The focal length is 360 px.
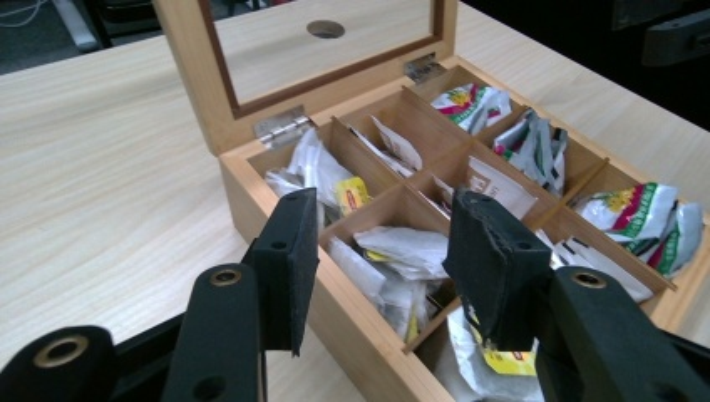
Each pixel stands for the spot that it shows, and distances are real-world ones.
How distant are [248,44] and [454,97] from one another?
0.173 metres

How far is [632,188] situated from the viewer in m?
0.241

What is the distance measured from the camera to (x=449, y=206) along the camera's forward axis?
23.5cm

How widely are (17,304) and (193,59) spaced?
18.7 cm

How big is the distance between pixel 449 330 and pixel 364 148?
12.2cm

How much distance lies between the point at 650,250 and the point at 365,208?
0.567ft

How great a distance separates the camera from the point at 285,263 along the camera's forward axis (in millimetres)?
74

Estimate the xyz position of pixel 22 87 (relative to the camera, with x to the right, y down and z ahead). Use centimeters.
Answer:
(-31.2, -10.6, 33.9)

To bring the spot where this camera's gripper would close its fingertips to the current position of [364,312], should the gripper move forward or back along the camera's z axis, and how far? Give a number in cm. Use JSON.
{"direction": "forward", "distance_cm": 5.3}

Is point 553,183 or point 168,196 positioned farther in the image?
point 168,196

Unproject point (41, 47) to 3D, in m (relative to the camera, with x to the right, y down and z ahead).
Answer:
(-1.204, -0.589, 1.384)

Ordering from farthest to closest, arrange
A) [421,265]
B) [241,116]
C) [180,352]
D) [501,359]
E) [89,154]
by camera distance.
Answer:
1. [89,154]
2. [241,116]
3. [421,265]
4. [501,359]
5. [180,352]

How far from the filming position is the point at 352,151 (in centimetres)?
24.4

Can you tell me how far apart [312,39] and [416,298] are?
0.180 m

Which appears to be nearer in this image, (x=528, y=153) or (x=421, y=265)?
(x=421, y=265)

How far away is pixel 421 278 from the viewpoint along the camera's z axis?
18.5cm

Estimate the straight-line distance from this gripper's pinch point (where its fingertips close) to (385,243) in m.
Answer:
0.083

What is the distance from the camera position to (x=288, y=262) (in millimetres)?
74

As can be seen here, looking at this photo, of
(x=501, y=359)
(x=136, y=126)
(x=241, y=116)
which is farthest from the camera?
(x=136, y=126)

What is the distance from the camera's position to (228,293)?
2.59 inches

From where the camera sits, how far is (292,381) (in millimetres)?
213

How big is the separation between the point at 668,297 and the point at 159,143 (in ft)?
1.222

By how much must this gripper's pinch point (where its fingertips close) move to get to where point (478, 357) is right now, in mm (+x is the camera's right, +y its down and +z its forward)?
(44, 61, 44)

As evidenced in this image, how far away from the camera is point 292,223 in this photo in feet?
0.277

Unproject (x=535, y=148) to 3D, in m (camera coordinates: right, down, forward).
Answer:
(0.124, -0.037, 0.250)

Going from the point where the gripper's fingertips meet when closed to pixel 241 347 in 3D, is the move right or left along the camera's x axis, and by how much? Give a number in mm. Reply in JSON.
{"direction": "left", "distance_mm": 27}

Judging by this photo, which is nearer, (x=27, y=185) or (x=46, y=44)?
(x=27, y=185)
